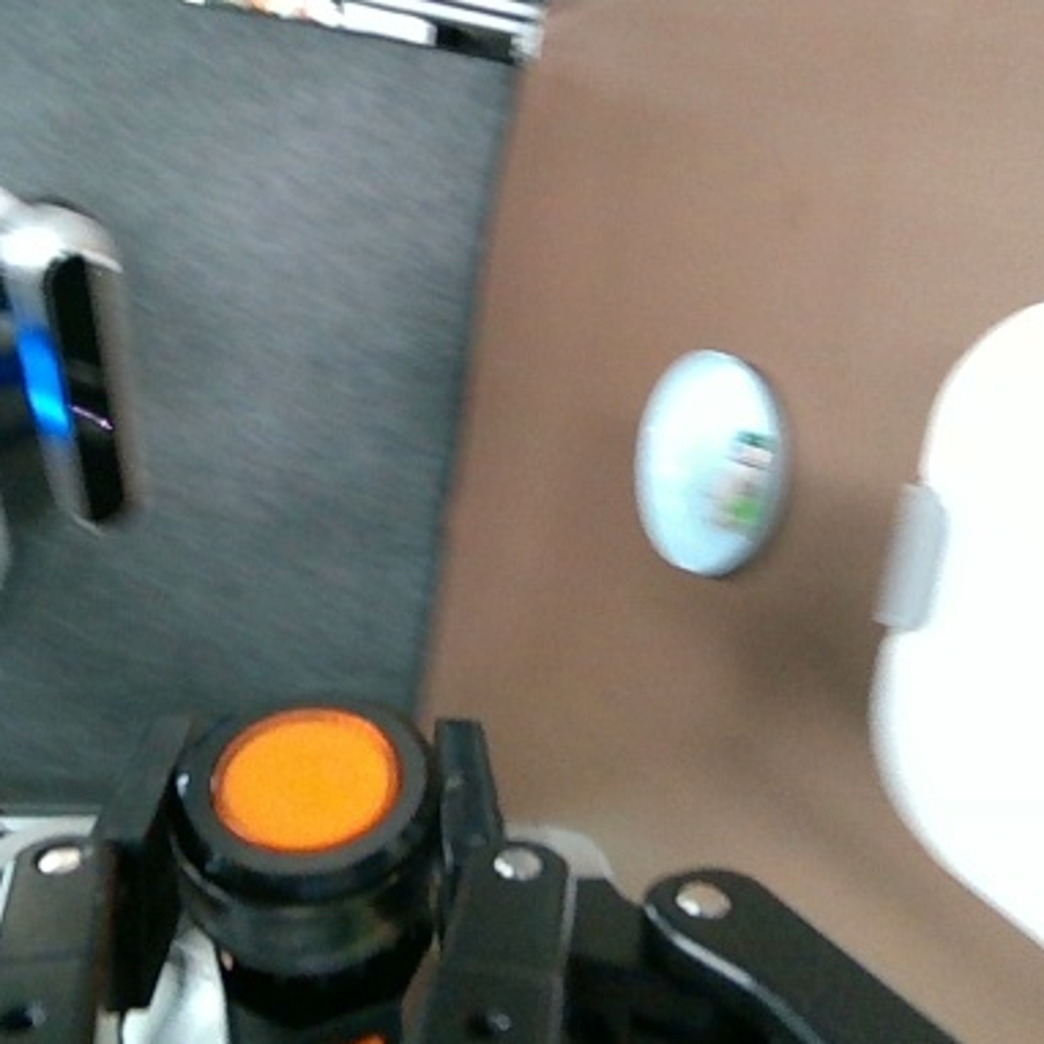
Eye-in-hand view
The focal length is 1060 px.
The depth of the switch at (x=307, y=791) is 13.2 cm.
The switch at (x=307, y=791) is approximately 3.2 cm in width.
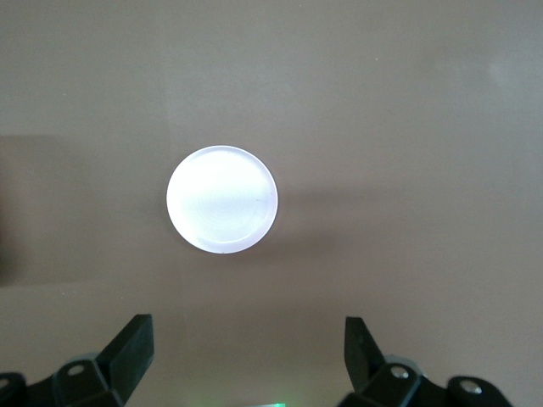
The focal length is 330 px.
The depth of the pink plate at (x=222, y=199) is 56.7 cm.
The pink plate at (x=222, y=199) is approximately 18.7 cm in width.
